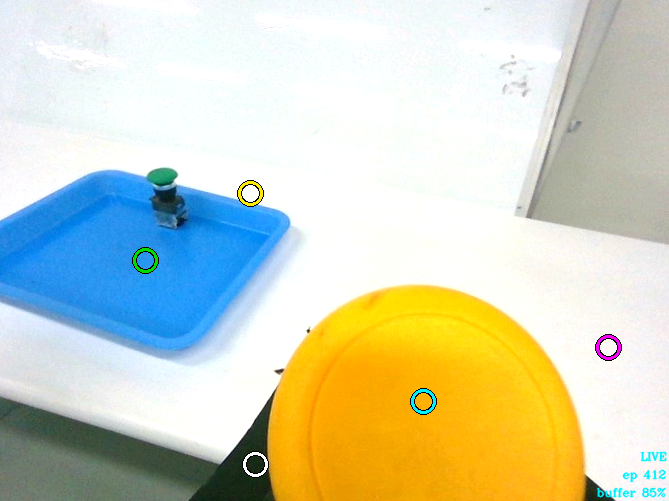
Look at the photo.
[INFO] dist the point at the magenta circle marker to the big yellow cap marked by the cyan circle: 19.9 inches
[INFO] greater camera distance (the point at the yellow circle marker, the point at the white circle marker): the point at the yellow circle marker
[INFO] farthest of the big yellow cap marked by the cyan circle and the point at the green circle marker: the point at the green circle marker
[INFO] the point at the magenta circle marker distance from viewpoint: 18.8 inches
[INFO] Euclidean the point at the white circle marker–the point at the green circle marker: 19.5 inches
